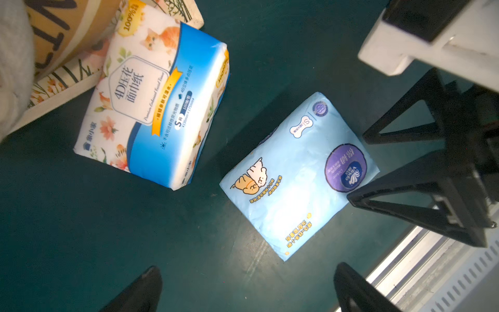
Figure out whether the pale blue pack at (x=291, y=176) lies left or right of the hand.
right
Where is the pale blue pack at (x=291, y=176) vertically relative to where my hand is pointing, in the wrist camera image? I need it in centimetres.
0.3 centimetres up
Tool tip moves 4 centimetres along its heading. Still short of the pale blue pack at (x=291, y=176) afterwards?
yes
